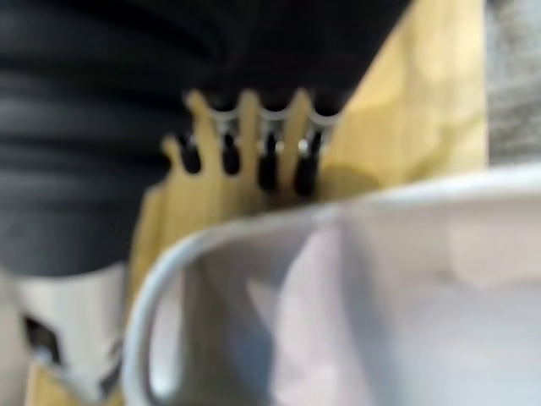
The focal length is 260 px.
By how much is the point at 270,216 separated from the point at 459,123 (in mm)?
114

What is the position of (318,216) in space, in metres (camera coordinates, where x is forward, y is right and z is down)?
(0.113, 0.022, 0.004)

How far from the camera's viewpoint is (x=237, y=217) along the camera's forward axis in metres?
0.151

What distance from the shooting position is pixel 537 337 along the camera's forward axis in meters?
0.101

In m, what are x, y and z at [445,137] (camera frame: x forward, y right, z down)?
(0.140, 0.096, -0.038)

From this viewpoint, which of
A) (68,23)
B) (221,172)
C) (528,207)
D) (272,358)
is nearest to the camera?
(68,23)

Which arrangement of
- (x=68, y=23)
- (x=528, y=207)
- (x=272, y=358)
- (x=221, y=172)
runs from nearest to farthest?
1. (x=68, y=23)
2. (x=528, y=207)
3. (x=272, y=358)
4. (x=221, y=172)

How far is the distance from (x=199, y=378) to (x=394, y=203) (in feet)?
0.398

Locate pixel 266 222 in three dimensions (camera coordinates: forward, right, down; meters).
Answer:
(0.119, 0.000, 0.007)

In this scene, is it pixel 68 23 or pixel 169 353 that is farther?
pixel 169 353

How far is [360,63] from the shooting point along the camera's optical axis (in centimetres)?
6.5

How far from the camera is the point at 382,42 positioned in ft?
0.205

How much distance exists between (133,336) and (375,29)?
0.115 m

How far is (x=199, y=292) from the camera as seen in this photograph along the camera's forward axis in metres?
0.125

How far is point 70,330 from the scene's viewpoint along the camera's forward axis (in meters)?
0.064

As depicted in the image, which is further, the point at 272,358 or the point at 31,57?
the point at 272,358

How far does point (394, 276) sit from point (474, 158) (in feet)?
0.258

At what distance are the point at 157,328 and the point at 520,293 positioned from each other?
0.507ft

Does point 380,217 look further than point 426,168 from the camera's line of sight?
No

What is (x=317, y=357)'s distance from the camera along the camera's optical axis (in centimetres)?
12.6

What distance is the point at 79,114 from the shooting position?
1.78 inches

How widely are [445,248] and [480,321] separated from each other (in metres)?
0.035

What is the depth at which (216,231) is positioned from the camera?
0.107 meters
